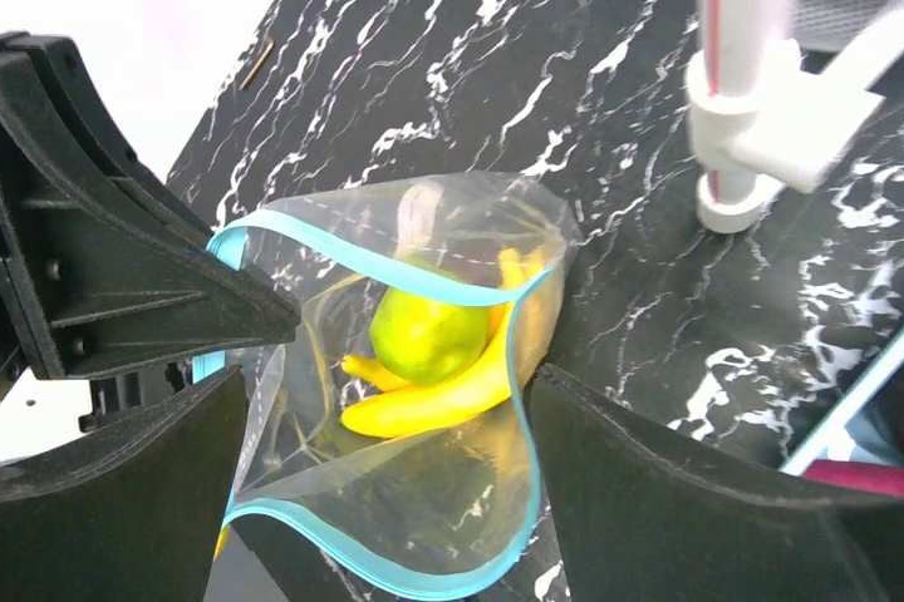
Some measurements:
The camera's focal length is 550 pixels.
<question>tool tip to the green fruit located at 427,331, distance please</question>
<answer>6.7 in.</answer>
